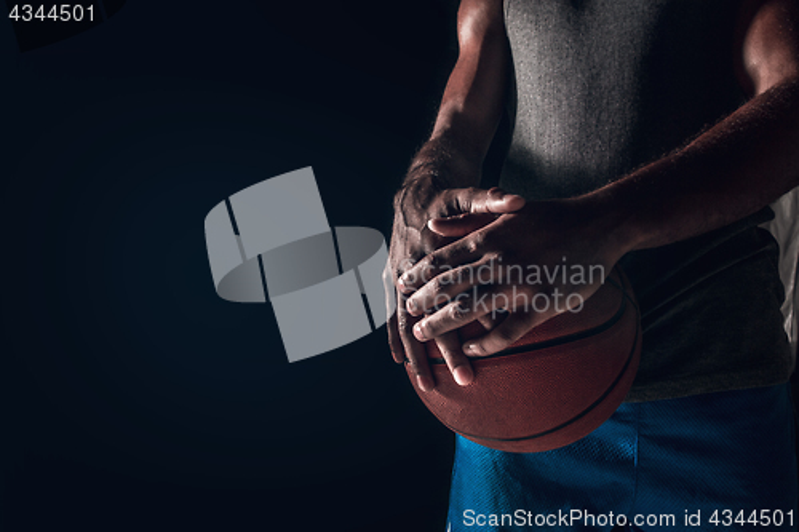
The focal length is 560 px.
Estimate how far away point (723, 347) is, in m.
0.672
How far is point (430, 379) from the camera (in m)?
0.574
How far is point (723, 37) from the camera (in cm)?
64.7
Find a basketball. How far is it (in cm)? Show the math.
Pixel: (545, 376)
Edges: (446, 425), (639, 329)
Size in the image = √((639 - 446)² + (425 - 329)²) = 216 px
Physical size ≈ 21.7 cm
Distance = focal length · physical size / size in the image = 560 · 21.7 / 216 = 56.3 cm
